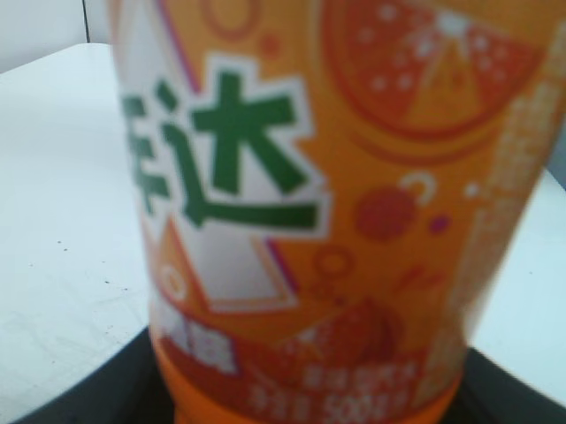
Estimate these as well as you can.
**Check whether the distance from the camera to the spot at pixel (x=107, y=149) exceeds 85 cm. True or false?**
False.

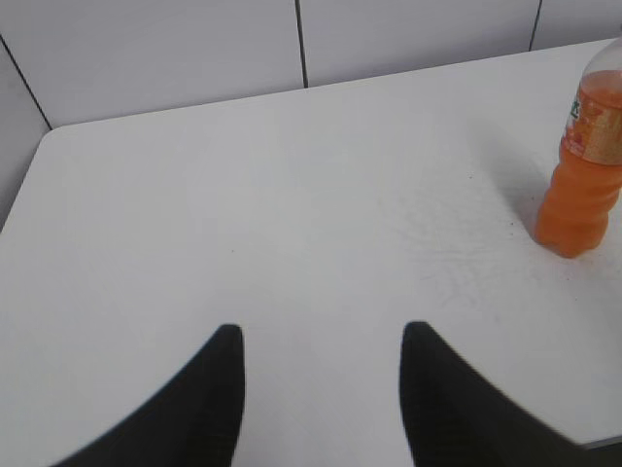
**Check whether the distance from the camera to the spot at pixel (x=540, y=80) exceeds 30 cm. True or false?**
True.

